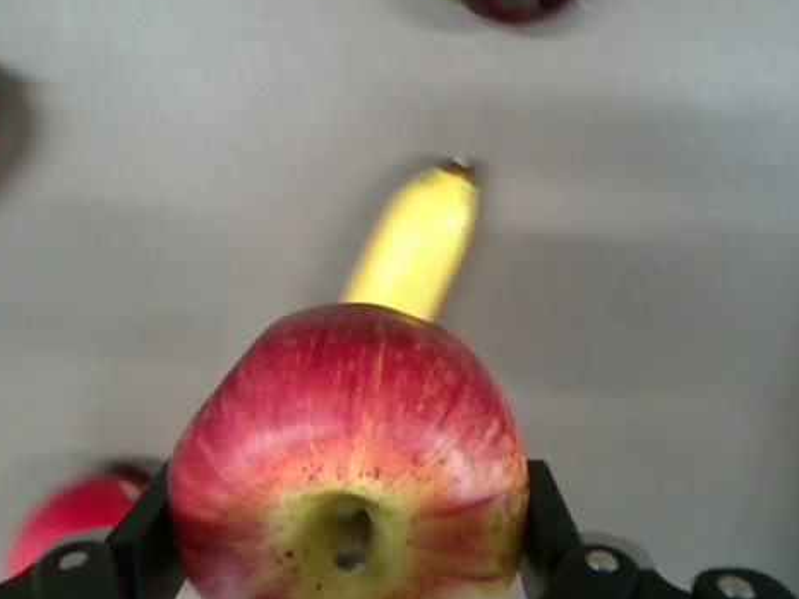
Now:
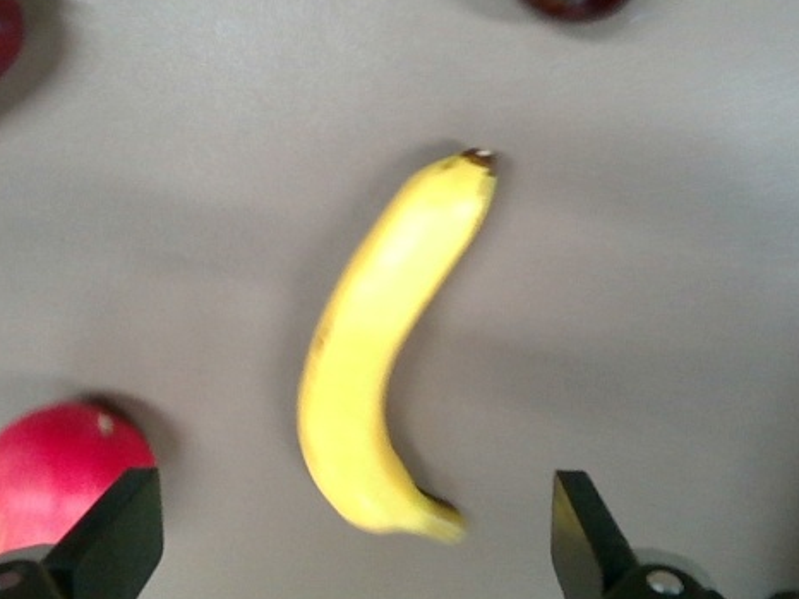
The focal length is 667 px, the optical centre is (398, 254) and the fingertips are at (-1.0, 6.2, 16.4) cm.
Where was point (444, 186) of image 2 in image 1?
[430, 201]
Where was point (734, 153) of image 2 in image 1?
[700, 123]
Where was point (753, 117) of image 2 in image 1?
[712, 85]
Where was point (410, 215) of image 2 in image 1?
[401, 234]
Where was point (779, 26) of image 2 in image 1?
out of view
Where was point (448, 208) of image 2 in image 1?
[436, 221]
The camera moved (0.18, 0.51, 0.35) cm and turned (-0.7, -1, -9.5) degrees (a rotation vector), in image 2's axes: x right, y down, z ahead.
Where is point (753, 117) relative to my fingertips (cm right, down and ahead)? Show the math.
In image 1: (712, 85)
Lens distortion: small
Corrected for the turn = (712, 85) rotated by (0.7, 1, 9.5) degrees = (752, 131)
Shift in y = 131 − 117 = 14 px
Pixels from centre = 131 − 254 = -123 px
Depth = (focal length × move down − pixels from centre × move ahead) ÷ shift = (667 × 0.51 − (-123) × 0.35) ÷ 14 = (340.17 − (-43.05)) ÷ 14 = 383.22 ÷ 14 = 27.4 cm
Right of the camera = (x − centre x) × depth ÷ focal length = (753 − 398) × 27.4 ÷ 667 = 14.6 cm
Down from the camera = (y − centre y) × depth ÷ focal length = (117 − 254) × 27.4 ÷ 667 = -5.6 cm
From the fingertips = (right, down, depth) − fingertips = (14.6, -5.6, 27.4) − (-1.0, 6.2, 16.4) = (15.6, -11.8, 11.0) cm
Between the fingers? no
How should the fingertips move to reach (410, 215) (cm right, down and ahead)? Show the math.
In image 1: (401, 234)
Lens distortion: small
Corrected for the turn = (401, 234) rotated by (0.7, 1, 9.5) degrees = (417, 228)
Shift in y = 228 − 215 = 13 px
Pixels from centre = 228 − 254 = -26 px
Depth = (focal length × move down − pixels from centre × move ahead) ÷ shift = (667 × 0.51 − (-26) × 0.35) ÷ 13 = (340.17 − (-9.1)) ÷ 13 = 349.27 ÷ 13 = 26.9 cm
Right of the camera = (x − centre x) × depth ÷ focal length = (410 − 398) × 26.9 ÷ 667 = 0.5 cm
Down from the camera = (y − centre y) × depth ÷ focal length = (215 − 254) × 26.9 ÷ 667 = -1.6 cm
From the fingertips = (right, down, depth) − fingertips = (0.5, -1.6, 26.9) − (-1.0, 6.2, 16.4) = (1.5, -7.8, 10.5) cm
Between the fingers? no
